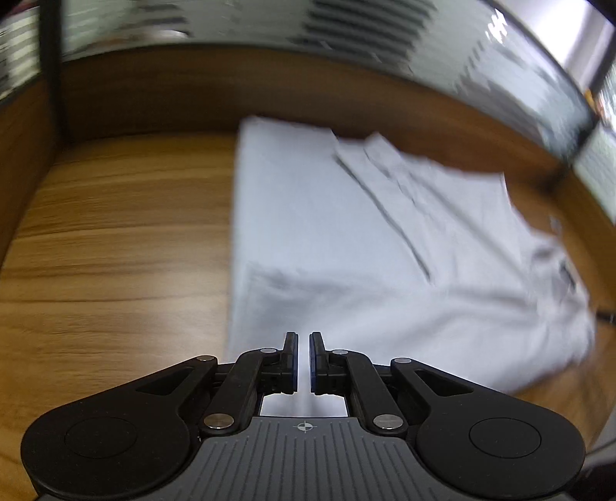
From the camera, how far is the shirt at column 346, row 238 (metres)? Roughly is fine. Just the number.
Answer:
0.27
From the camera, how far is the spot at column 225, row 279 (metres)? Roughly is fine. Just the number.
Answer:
0.22
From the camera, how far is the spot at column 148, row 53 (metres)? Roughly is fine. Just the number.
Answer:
0.23
